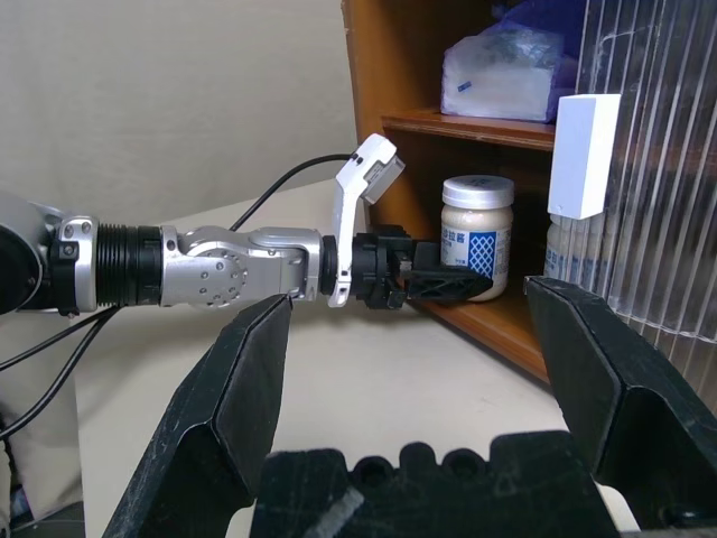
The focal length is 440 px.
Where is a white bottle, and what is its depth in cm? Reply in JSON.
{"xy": [476, 218], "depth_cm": 31.2}
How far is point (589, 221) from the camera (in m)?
0.23
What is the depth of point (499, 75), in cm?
29.5
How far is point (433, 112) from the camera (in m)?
0.35
